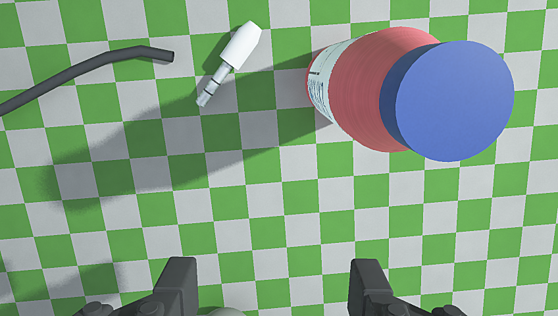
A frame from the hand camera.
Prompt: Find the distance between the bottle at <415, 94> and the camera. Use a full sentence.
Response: The distance from the camera to the bottle at <415, 94> is 3.5 inches.

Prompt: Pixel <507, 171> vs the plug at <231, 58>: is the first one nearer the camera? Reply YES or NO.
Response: NO

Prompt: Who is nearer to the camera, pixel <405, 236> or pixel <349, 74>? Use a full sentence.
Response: In the comparison between pixel <405, 236> and pixel <349, 74>, the closer to the camera is pixel <349, 74>.

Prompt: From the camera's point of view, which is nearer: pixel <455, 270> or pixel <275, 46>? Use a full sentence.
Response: Comparing pixel <455, 270> and pixel <275, 46>, the smaller distance from the camera belongs to pixel <275, 46>.

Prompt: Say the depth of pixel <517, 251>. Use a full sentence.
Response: The z-distance from the camera to pixel <517, 251> is 9.9 inches.

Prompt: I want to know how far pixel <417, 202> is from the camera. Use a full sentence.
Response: From the lens, pixel <417, 202> is about 9.4 inches away.

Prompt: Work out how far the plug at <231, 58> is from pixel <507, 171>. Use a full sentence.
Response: A string stretched from the plug at <231, 58> to pixel <507, 171> would measure 7.5 inches.

